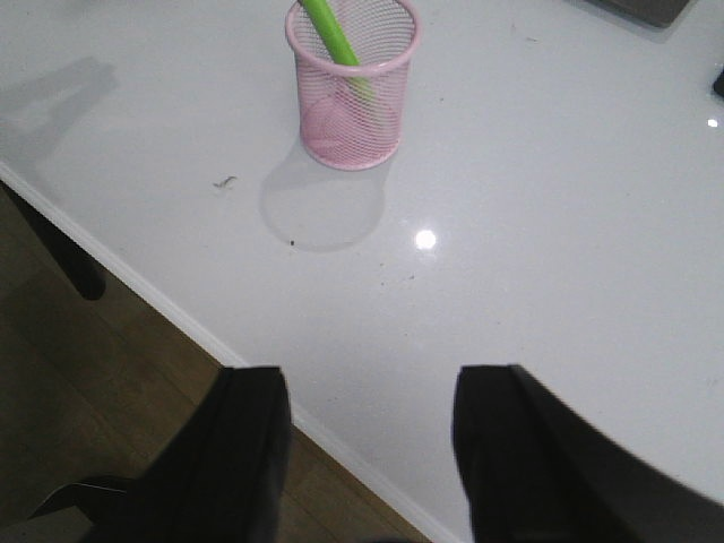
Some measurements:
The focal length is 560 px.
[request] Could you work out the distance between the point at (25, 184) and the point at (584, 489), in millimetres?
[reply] ~446 millimeters.
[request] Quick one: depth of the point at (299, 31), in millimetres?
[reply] ~370 millimeters.
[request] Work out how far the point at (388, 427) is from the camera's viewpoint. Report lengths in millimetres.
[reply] ~333 millimeters.
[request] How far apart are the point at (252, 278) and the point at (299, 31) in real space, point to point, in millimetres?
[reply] ~168 millimeters.
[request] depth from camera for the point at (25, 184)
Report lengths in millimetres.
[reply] ~415 millimeters.
